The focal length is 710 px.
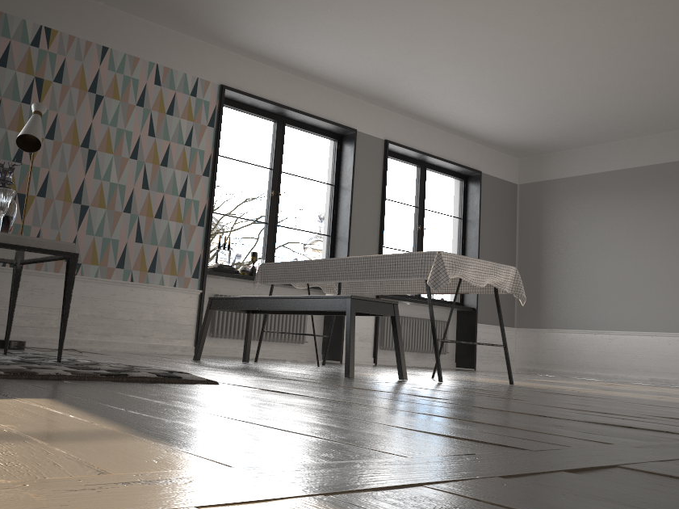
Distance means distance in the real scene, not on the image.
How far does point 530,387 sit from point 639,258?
4.94m

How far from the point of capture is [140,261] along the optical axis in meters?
6.29

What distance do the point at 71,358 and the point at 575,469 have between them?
285 cm

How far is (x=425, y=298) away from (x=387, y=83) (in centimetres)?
283

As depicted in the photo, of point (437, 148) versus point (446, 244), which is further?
point (446, 244)

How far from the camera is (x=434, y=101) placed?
8.11m

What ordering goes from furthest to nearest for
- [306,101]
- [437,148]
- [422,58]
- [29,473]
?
[437,148] → [306,101] → [422,58] → [29,473]

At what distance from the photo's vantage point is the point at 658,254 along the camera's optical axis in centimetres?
861

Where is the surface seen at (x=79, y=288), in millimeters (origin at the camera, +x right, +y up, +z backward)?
(-2164, -278, -5915)

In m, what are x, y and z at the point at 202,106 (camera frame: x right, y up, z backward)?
(-1.32, 1.43, -6.79)

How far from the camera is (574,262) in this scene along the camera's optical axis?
9413 mm

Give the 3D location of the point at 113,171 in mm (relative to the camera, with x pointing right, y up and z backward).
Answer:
(-1976, 723, -6163)

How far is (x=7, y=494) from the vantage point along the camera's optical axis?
67 cm

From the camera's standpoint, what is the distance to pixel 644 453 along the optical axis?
1.40 meters

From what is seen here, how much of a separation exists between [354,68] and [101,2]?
2550 millimetres

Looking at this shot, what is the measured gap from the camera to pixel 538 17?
19.5 feet

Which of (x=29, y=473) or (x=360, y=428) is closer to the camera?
(x=29, y=473)

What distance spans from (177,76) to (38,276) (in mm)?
2259

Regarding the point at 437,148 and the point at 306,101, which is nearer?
the point at 306,101

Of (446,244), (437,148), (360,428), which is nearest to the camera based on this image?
(360,428)

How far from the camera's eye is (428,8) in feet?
19.3

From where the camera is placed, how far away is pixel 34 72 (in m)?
5.74

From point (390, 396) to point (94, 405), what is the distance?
1.31m
